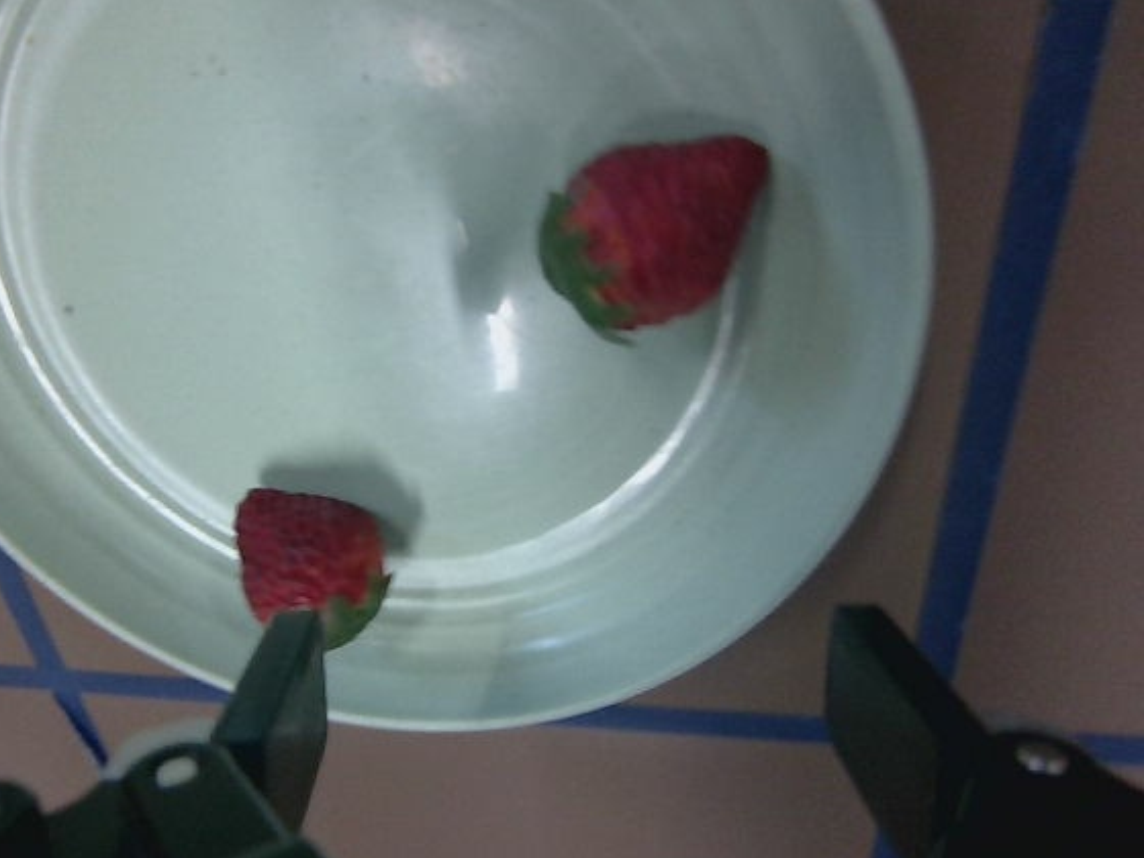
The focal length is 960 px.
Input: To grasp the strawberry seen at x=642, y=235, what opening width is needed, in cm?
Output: roughly 3.5 cm
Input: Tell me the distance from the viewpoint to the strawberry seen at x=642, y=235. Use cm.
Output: It's about 15.6 cm away.
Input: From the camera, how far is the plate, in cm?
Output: 17.8 cm from the camera.
